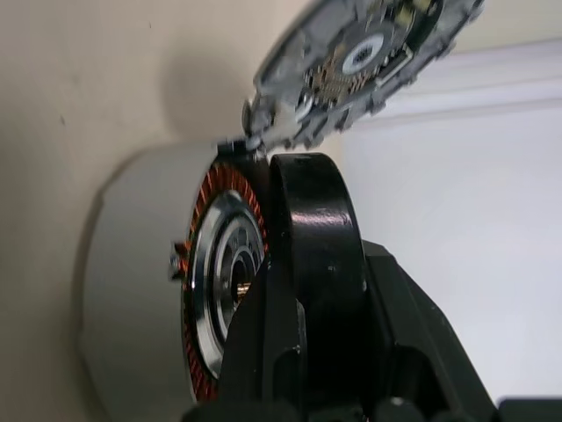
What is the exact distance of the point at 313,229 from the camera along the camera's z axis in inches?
3.02

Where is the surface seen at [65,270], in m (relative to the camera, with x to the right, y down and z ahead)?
(-0.050, 0.013, 0.079)

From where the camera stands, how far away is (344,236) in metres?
0.075

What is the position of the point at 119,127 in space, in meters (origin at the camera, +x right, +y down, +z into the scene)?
(-0.044, -0.024, 0.094)

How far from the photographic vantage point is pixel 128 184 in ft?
0.301

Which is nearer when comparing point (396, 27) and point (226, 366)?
point (226, 366)

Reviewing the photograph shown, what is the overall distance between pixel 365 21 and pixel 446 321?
0.073m

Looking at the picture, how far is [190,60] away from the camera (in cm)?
12.8

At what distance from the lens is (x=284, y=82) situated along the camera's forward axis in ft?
0.310

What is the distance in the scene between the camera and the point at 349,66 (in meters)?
0.104

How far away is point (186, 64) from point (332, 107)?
5.6 cm

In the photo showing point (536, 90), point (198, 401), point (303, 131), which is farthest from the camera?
point (536, 90)

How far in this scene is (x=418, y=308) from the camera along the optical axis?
0.214 feet

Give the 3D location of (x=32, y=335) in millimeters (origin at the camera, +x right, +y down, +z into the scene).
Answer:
(-52, 26, 72)

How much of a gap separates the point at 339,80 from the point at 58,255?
9.1 cm

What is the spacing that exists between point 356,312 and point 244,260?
0.057 meters

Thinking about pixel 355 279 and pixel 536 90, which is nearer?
pixel 355 279

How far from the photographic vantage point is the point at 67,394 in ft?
0.259

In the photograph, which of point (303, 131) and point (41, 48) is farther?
point (303, 131)

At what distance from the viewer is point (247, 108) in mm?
104

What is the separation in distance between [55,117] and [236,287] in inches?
2.74

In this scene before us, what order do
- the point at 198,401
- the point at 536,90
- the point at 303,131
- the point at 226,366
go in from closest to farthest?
the point at 226,366
the point at 198,401
the point at 303,131
the point at 536,90

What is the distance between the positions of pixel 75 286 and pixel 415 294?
0.077m
